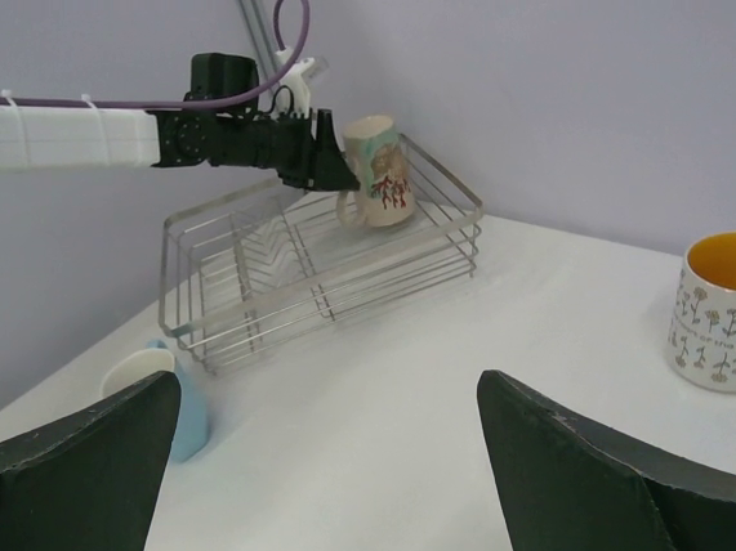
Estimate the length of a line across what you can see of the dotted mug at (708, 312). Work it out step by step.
Real span ≈ 13.6 cm
Edge pixels: (708, 236), (708, 389)
Span in pixels = 389 - 236 = 153 px
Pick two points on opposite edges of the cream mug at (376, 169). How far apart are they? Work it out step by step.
Real span ≈ 15.4 cm
Edge pixels: (376, 116), (376, 227)
Span in pixels = 227 - 116 = 111 px
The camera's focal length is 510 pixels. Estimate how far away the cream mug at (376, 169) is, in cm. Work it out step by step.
Depth = focal length × real span / span in pixels = 510 × 15.4 / 111 = 70.8 cm
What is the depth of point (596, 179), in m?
0.617
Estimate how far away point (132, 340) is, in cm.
76.2
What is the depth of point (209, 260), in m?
0.880
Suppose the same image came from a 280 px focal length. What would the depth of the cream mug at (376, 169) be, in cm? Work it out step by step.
Depth = focal length × real span / span in pixels = 280 × 15.4 / 111 = 38.8 cm
